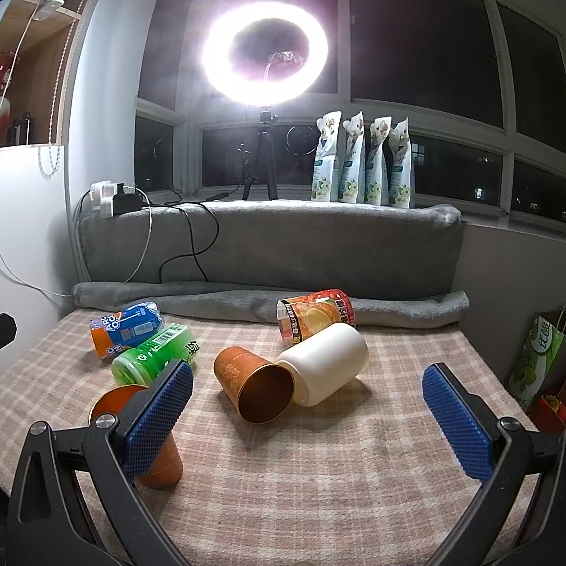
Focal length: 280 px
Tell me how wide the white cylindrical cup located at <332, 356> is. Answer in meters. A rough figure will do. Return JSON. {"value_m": 0.07}
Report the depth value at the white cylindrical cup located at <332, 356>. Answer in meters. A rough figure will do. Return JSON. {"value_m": 0.30}
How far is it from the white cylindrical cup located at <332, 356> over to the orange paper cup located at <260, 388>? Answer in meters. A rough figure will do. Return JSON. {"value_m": 0.09}
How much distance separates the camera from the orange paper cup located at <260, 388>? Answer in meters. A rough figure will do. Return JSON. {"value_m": 0.31}
